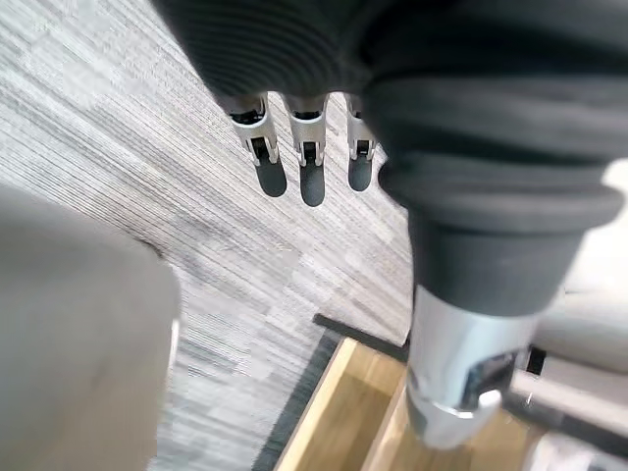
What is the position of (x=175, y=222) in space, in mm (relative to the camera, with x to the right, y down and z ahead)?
(-246, -34, 493)

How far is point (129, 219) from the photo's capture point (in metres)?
0.460

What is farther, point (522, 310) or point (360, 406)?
point (360, 406)

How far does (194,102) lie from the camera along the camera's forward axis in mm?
505

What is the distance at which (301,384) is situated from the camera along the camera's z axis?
61.8 cm

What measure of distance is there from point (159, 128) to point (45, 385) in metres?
0.424

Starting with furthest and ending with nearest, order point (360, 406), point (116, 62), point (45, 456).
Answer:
1. point (360, 406)
2. point (116, 62)
3. point (45, 456)

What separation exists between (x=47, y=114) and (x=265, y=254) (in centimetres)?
37.6

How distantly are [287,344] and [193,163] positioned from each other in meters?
0.386

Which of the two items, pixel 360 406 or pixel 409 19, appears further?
pixel 360 406

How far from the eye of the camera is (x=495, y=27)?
38mm

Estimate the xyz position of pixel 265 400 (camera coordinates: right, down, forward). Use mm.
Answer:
(-111, 309, 577)

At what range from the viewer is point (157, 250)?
48.0 cm

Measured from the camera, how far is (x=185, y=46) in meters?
0.068

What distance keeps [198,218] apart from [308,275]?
244 millimetres

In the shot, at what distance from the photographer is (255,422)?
0.568 meters

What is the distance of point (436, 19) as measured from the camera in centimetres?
4.4

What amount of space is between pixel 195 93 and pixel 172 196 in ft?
0.595

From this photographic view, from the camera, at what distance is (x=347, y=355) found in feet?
1.839

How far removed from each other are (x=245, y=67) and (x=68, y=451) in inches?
9.20

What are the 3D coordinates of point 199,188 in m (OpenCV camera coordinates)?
(-0.213, -0.094, 0.512)

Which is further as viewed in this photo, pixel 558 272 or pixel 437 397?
pixel 437 397

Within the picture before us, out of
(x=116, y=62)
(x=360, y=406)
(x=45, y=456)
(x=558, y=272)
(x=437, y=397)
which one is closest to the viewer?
(x=558, y=272)
